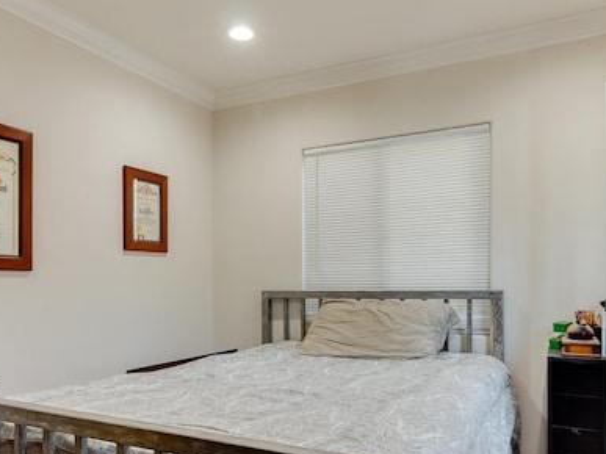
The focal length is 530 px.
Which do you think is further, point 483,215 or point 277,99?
point 277,99

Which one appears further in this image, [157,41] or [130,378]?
[157,41]

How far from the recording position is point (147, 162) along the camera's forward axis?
3326 millimetres

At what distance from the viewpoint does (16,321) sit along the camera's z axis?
2.40 m

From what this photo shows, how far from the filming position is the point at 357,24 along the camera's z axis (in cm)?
296

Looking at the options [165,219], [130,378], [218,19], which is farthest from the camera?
[165,219]

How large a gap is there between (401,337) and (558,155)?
129 cm

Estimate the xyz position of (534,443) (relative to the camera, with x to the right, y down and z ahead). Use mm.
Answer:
(1262, 1187, 2818)

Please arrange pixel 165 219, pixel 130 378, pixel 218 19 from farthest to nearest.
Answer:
pixel 165 219 > pixel 218 19 > pixel 130 378

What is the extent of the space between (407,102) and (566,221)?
1.16 m

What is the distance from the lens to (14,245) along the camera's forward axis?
2.42 metres

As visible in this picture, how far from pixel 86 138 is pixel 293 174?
4.49 ft

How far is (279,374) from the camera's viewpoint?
234 centimetres

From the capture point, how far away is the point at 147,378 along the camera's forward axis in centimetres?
222

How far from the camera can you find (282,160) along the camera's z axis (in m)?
3.72

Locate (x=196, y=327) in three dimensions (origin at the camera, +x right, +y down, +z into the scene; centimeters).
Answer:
(-76, 72, 365)

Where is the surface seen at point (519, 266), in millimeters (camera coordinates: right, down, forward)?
(1196, 232, 2981)

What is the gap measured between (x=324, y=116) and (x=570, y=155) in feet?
4.89

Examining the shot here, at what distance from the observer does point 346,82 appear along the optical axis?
3552 mm

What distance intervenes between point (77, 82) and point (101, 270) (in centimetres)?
102

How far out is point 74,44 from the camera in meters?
2.85

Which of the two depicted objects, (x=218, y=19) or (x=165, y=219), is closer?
(x=218, y=19)

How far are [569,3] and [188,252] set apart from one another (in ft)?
8.54
